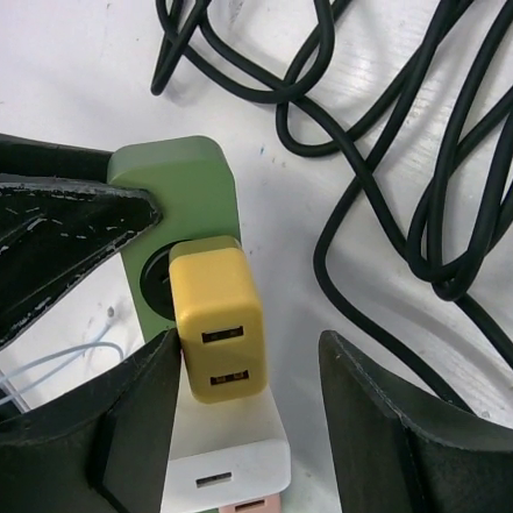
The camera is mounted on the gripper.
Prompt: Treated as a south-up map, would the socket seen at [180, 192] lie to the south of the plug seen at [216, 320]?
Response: yes

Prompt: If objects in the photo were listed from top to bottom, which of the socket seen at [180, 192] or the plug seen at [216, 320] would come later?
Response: the plug

